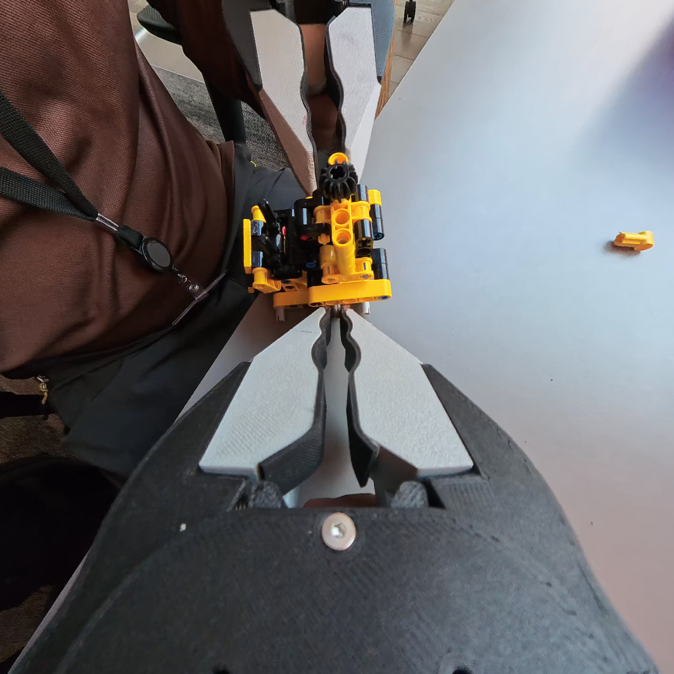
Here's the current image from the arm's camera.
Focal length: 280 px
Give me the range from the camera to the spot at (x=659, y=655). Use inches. 4.4 in
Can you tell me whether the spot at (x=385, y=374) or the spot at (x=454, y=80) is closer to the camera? The spot at (x=385, y=374)
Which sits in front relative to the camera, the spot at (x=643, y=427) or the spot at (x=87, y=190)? The spot at (x=643, y=427)
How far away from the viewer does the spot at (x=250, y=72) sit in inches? 5.9 in
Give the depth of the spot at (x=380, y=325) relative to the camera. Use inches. 6.3 in
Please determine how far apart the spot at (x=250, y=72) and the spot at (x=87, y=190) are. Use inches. 6.2 in
